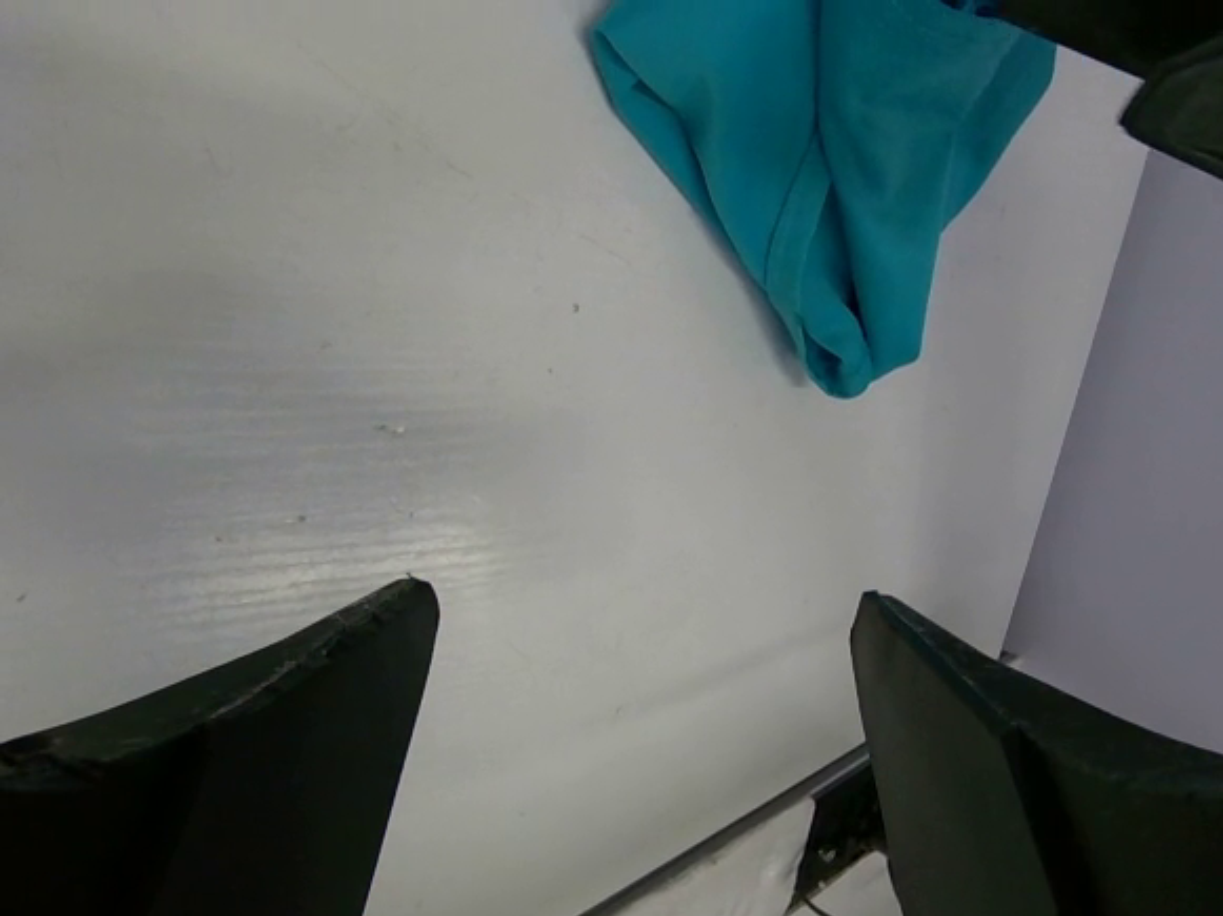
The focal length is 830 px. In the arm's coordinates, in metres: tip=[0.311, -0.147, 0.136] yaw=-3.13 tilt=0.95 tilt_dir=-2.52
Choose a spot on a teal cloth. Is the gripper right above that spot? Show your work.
Teal cloth: pixel (834, 127)
Spot straight below the gripper: (312, 458)
Gap right in the picture ≈ 0.190 m
Gap up in the picture ≈ 0.088 m
Picture right, in the arm's axes = (cos(yaw), sin(yaw)) = (cos(-3.13), sin(-3.13)) = (-1.000, -0.012)
Picture up, in the arm's axes = (-sin(yaw), cos(yaw)) = (0.012, -1.000)
Move = gap right · picture right + gap up · picture up = 0.190 · (-1.000, -0.012) + 0.088 · (0.012, -1.000) = (-0.189, -0.090) m
Goal = tip + move = (0.311, -0.147) + (-0.189, -0.090) = (0.122, -0.237) m
Distance to move = √((-0.189)² + (-0.090)²) = 0.209 m
Lined up (within 0.02 m)? 0.209 ≥ 0.02, so no
